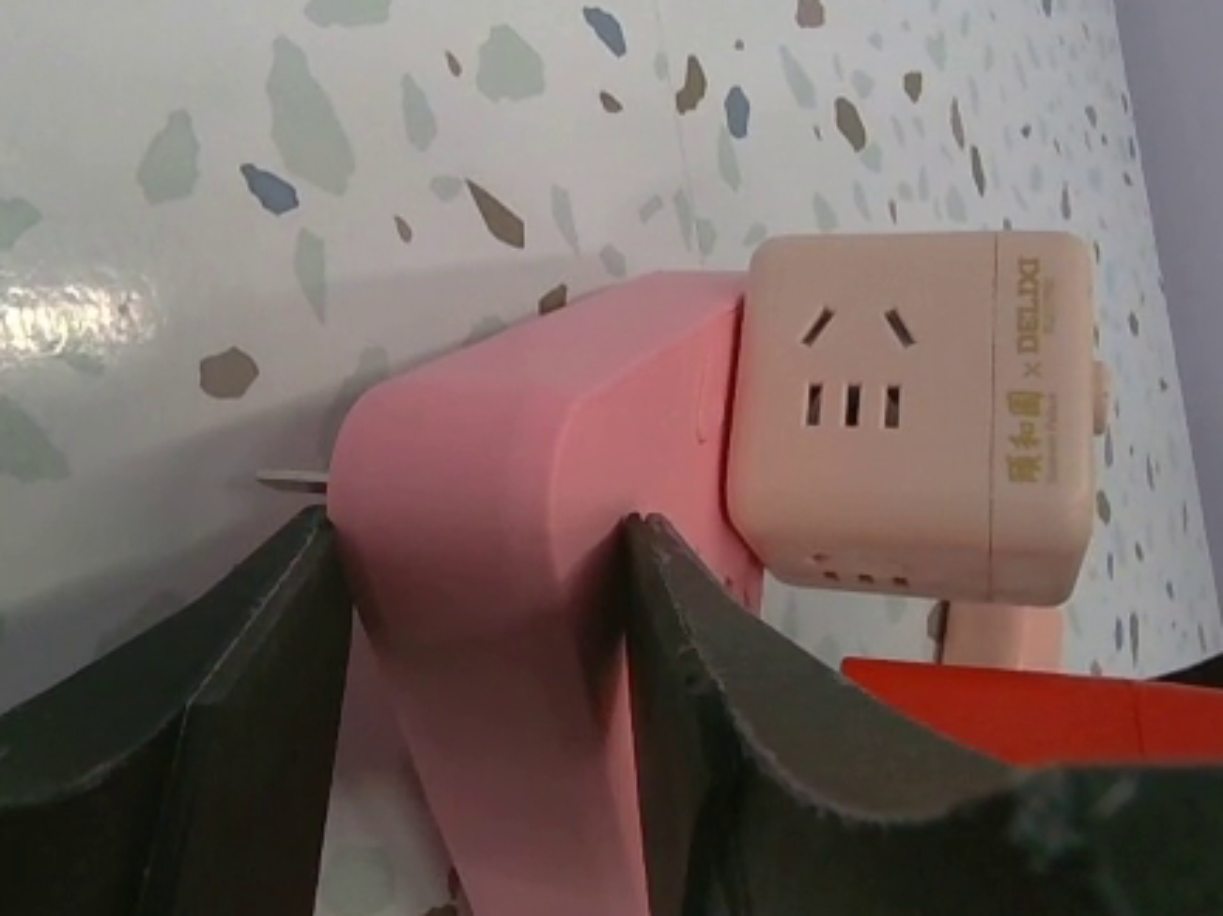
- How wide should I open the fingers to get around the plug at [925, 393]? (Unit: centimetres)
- 5.8 centimetres.
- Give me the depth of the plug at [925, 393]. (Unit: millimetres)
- 179 millimetres.
